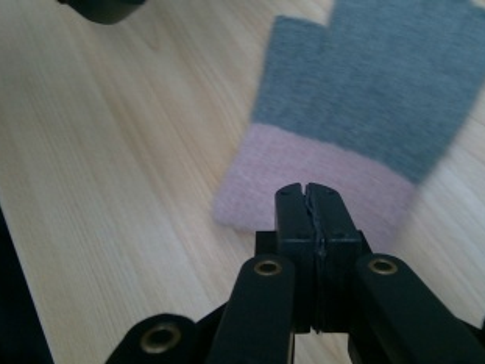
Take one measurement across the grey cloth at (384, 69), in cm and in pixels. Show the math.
Actual size ≈ 10.9 cm
Opposite edges: (275, 28), (471, 103)
Size in pixels = √((471 − 275)² + (103 − 28)²) = 210 px
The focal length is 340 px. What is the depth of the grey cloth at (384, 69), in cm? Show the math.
Depth = focal length × actual size ÷ size in pixels = 340 × 10.9 ÷ 210 = 17.6 cm
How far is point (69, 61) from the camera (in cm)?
21.5
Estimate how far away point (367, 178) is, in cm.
15.5
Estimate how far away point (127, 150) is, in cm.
19.0
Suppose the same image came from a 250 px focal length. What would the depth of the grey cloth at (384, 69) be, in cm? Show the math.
Depth = focal length × actual size ÷ size in pixels = 250 × 10.9 ÷ 210 = 13.0 cm
